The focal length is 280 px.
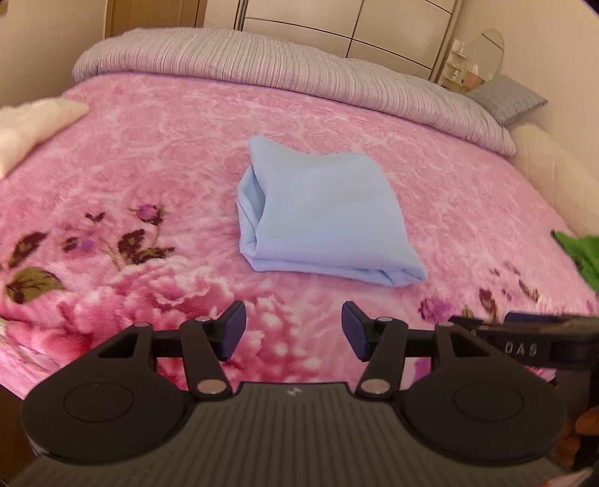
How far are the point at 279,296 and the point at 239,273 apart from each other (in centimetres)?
4.8

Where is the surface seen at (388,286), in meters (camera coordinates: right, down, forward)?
(0.114, 0.058, 0.321)

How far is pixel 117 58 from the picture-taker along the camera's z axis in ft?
2.300

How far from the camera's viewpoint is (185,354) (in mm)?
73

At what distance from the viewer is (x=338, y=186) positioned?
1.253ft

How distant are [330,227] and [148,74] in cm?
92.9

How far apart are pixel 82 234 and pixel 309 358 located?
28.5 centimetres

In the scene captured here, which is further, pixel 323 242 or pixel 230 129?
pixel 230 129

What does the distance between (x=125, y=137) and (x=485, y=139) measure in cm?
140.0

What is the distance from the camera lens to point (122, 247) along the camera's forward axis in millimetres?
261

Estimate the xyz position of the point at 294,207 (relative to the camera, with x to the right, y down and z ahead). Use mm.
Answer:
(0, -37, 327)

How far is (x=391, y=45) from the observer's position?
1.840 metres

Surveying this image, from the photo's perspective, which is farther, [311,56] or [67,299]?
[311,56]

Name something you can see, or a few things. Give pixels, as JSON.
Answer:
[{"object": "green cloth", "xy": [580, 255]}, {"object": "cream cloth", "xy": [34, 127]}]

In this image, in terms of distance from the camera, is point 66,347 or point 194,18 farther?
point 194,18

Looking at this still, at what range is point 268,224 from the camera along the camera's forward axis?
290mm

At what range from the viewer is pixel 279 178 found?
1.153 feet

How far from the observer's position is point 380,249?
1.033 feet
